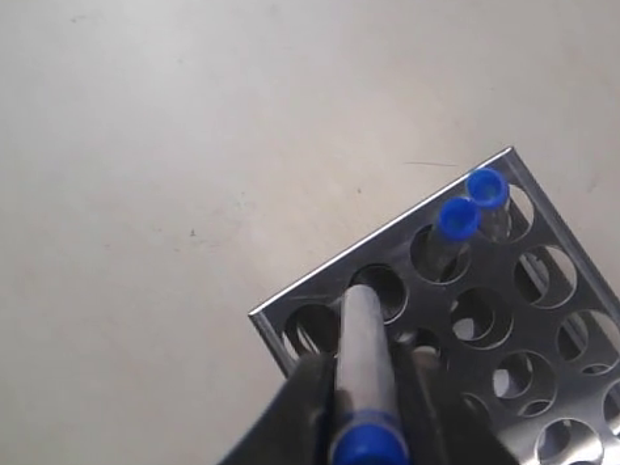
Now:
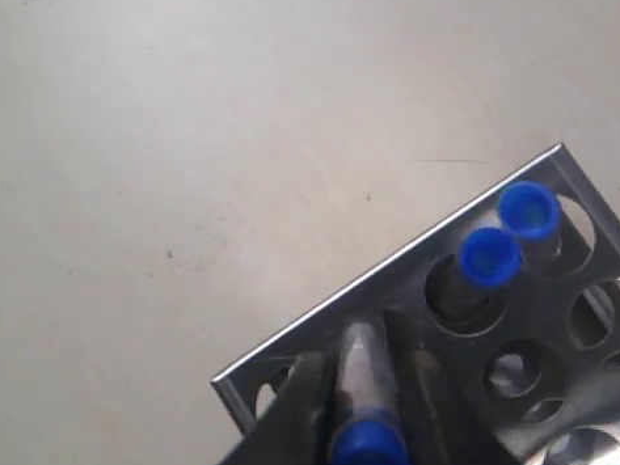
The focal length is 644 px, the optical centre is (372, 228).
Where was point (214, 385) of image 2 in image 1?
[251, 318]
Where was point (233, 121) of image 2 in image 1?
[249, 125]
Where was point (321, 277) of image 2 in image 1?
[319, 254]
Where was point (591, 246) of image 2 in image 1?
[530, 222]
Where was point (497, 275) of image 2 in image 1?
[464, 232]
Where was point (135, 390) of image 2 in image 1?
[161, 345]
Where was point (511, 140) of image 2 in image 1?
[475, 149]
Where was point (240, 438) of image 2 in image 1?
[249, 385]
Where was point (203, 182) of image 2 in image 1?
[222, 175]
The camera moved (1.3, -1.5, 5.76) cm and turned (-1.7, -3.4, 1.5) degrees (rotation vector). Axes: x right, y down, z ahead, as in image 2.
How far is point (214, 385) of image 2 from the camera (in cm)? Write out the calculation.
Match in image 1: (251, 318)
Lens distortion: small
Without the rotation = (251, 318) rotated by (1.7, 3.4, -1.5) degrees = (293, 300)
Parallax in y = 300 - 385 = -85 px
Pixels from centre = 300 - 228 = 72 px
Depth = (focal length · move down - pixels from centre · move ahead) / parallax = (644 · (-1.5) - 72 · 5.76) / (-85) = (-966 - 414.72) / (-85) = -1380.72 / (-85) = 16.2 cm
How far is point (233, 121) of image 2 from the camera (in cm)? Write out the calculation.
Match in image 1: (249, 125)
Lens distortion: small
Without the rotation = (249, 125) rotated by (1.7, 3.4, -1.5) degrees = (285, 109)
Parallax in x = 285 - 233 = 52 px
Pixels from centre = 285 - 372 = -87 px
Depth = (focal length · move right - pixels from centre · move ahead) / parallax = (644 · 1.3 - (-87) · 5.76) / 52 = (837.2 - (-501.12)) / 52 = 1338.32 / 52 = 25.7 cm
